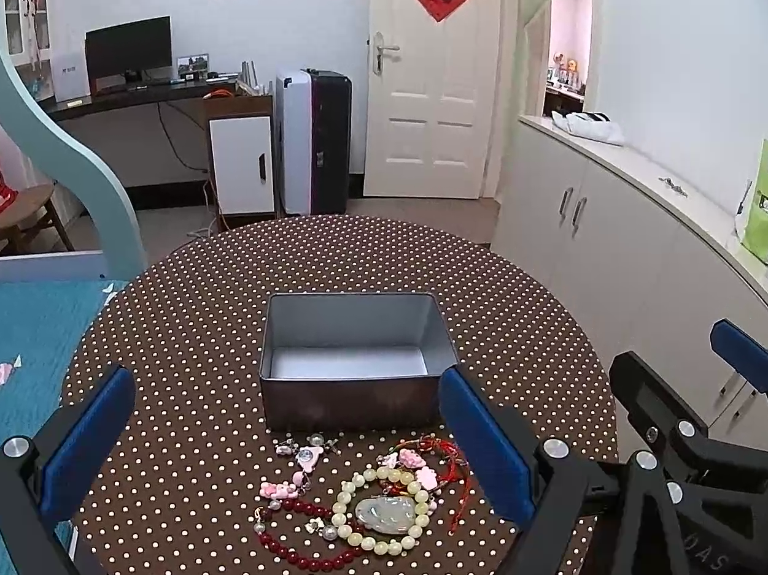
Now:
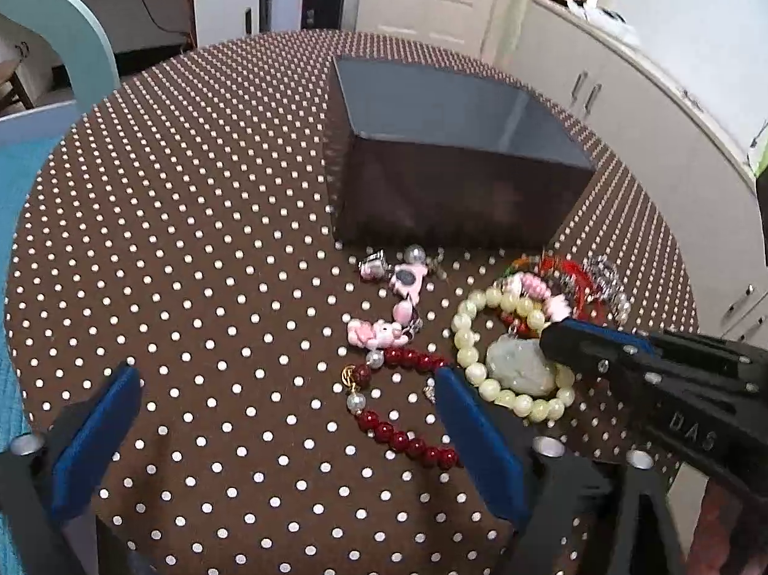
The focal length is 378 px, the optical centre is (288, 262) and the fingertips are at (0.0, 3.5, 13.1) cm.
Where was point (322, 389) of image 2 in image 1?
[242, 518]
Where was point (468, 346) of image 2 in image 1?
[342, 501]
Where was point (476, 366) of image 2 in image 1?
[340, 515]
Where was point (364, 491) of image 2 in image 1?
out of view
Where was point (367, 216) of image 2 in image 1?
[286, 413]
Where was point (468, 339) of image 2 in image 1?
[344, 497]
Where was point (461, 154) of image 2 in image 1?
[341, 384]
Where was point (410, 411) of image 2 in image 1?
[294, 536]
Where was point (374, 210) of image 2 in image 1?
[291, 410]
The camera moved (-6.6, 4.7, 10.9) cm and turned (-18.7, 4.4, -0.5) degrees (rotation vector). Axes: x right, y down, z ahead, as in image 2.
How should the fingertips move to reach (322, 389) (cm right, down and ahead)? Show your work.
Match in image 1: (242, 518)
Lens distortion: too large to triangulate
Estimated depth ≈ 15.0 cm
Right of the camera ≈ 1.4 cm
Down from the camera ≈ 5.3 cm
Offset = (right, down, depth) − fingertips = (1.4, 5.3, 15.0) − (0.0, 3.5, 13.1) = (1.4, 1.8, 1.9) cm
Between the fingers? no
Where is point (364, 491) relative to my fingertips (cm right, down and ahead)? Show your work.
Match in image 1: out of view, so can't triangulate
Estimated depth ≈ 12.3 cm
Right of the camera ≈ 2.9 cm
Down from the camera ≈ 8.7 cm
Offset = (right, down, depth) − fingertips = (2.9, 8.7, 12.3) − (0.0, 3.5, 13.1) = (2.9, 5.2, -0.8) cm
Between the fingers? no
